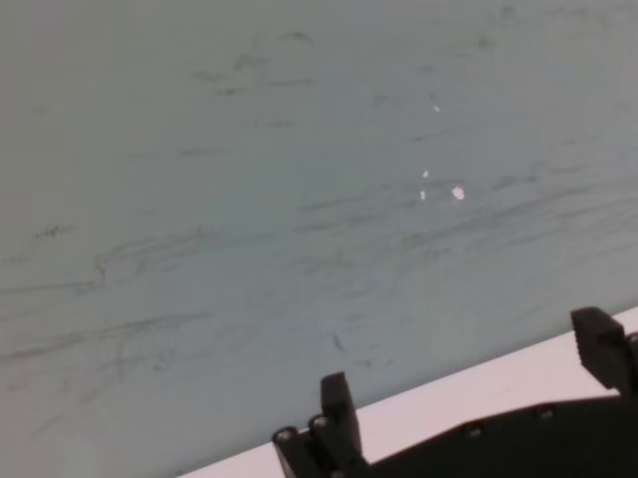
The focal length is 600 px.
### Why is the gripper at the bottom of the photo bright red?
It's black, not red.

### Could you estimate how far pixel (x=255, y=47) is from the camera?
13.5 in

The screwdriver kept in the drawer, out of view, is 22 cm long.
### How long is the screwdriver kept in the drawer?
22 cm

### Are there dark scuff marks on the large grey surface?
Yes, the grey surface has dark scuff marks on it.

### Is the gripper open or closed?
The gripper is open.

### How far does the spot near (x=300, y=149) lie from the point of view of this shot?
14.3 in

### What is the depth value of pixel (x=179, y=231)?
13.7 in

